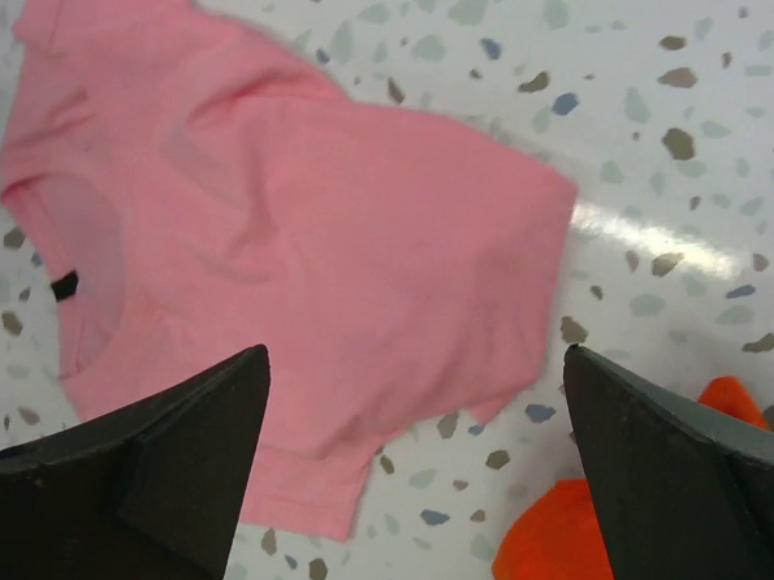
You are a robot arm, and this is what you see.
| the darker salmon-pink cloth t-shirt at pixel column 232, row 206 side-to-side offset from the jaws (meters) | left 0.126 |
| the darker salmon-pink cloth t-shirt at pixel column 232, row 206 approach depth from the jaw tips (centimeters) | 18.6 |
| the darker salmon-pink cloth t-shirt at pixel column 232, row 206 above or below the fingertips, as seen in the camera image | above |
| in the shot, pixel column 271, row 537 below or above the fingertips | below |
